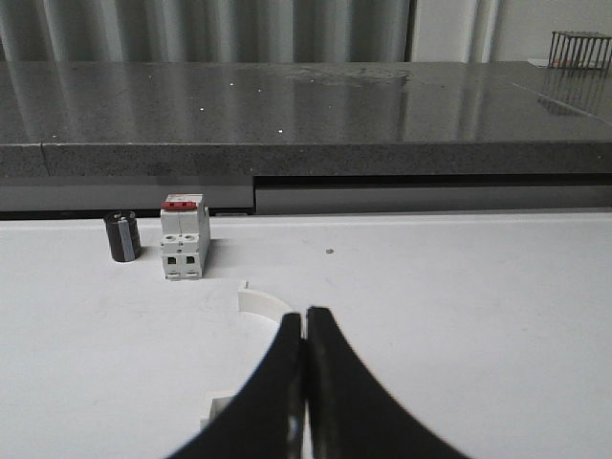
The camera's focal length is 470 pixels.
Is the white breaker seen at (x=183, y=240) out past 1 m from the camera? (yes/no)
no
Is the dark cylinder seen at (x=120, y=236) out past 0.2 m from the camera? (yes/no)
yes
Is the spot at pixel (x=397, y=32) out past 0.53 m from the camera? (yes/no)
yes
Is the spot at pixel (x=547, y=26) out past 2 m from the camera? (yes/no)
no
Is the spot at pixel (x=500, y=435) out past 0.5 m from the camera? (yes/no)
no
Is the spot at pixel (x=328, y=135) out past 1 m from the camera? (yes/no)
no
